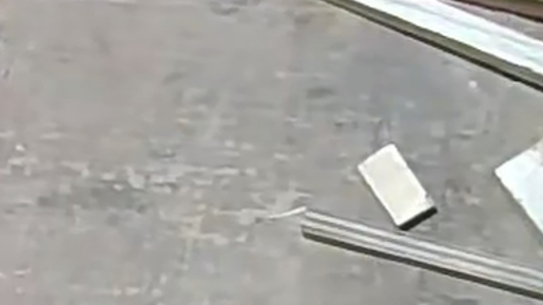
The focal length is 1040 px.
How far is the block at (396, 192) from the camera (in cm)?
60.5
